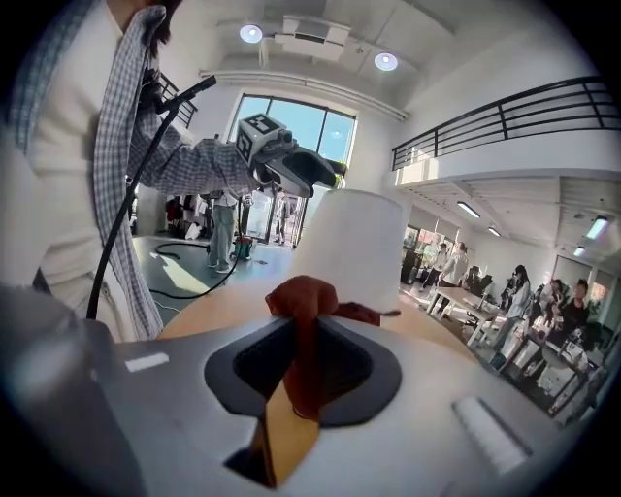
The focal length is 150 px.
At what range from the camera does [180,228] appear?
9.662 feet

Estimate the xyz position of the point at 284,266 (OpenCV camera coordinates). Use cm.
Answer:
(-46.3, 44.0, 288.0)

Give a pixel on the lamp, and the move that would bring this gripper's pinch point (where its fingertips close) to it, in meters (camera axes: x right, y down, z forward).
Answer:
(354, 243), offset (0.062, -0.055, 0.063)

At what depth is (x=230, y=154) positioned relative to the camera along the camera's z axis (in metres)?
0.253

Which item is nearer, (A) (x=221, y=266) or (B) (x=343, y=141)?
(A) (x=221, y=266)

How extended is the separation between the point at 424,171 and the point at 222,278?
4.036 metres

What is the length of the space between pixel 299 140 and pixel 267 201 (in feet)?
6.219

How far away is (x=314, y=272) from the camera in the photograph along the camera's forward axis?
7.22 inches

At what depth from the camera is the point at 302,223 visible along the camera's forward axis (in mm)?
4022

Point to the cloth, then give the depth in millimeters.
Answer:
[302, 301], 101 millimeters

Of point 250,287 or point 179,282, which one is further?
point 179,282

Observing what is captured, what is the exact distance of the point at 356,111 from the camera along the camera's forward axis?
3.086m

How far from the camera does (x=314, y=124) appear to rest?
3381 millimetres

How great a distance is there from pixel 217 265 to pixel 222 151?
219.0 centimetres

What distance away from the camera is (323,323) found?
89mm

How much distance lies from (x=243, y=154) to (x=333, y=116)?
184.34 inches

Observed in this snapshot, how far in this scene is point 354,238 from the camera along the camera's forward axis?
6.71 inches

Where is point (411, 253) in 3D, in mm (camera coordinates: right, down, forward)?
(2874, 261, 3555)

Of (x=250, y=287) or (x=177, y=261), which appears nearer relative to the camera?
(x=250, y=287)
